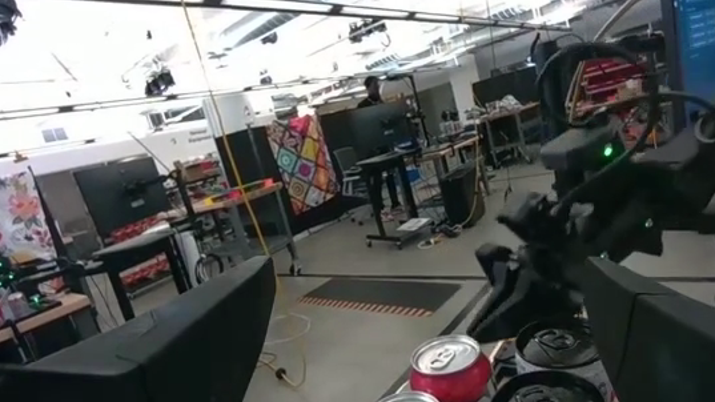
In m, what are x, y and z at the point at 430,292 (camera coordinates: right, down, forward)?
(0.548, 0.678, 3.180)

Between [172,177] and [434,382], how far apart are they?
3232 mm

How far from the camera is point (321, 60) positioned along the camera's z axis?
535.0cm

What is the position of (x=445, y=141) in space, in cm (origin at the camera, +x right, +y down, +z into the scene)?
(105.5, -70.8, 510.0)

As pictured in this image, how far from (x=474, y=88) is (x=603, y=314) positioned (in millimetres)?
5579

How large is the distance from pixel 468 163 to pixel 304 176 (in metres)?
2.259

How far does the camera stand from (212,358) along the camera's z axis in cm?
7.7

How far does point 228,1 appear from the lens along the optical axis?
2933 millimetres

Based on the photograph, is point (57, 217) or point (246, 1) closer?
point (246, 1)

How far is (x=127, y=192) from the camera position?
9.665 feet

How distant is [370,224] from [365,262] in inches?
48.19

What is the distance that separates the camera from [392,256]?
13.737 ft

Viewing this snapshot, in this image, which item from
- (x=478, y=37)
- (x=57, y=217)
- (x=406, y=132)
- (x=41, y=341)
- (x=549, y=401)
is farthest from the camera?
(x=478, y=37)

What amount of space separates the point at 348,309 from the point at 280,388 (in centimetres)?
89.7

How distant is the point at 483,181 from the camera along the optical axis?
5118 mm

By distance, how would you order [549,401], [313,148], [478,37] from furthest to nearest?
[313,148] → [478,37] → [549,401]

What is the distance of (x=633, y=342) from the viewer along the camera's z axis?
0.080 m

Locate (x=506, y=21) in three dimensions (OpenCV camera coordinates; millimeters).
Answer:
(1753, -2103, 4937)

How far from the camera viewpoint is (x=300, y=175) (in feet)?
19.506

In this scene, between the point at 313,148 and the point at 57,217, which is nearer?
the point at 57,217

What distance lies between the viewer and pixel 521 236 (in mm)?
386

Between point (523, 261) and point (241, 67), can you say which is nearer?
point (523, 261)

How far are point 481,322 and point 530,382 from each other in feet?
0.527
